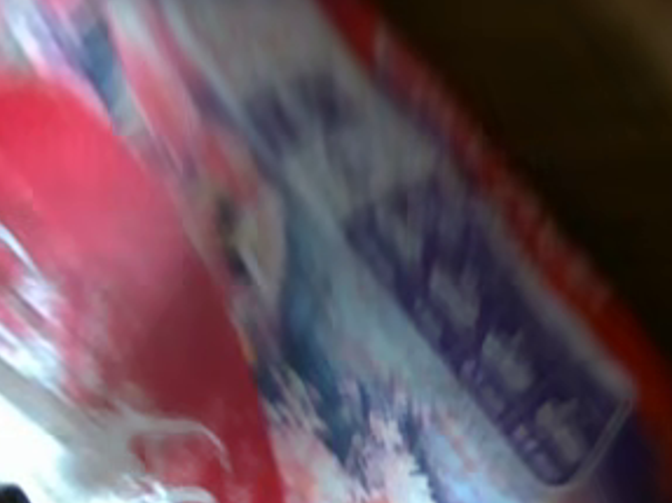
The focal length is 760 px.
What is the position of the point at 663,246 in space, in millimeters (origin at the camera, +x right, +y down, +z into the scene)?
(52, -1, 117)

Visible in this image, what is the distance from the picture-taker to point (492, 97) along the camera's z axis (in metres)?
0.127

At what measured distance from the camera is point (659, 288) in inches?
4.67

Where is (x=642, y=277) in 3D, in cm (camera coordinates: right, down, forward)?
(5.0, 0.4, 12.0)

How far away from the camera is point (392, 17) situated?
0.134 m

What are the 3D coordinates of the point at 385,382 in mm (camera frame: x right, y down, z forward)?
(7, 19, 108)

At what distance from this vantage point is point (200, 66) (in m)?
0.113

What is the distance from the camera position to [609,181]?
0.392ft

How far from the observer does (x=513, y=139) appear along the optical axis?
12.6 centimetres

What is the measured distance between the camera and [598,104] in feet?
0.387

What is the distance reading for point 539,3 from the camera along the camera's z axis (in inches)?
4.70

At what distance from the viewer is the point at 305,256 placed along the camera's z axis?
0.111 metres
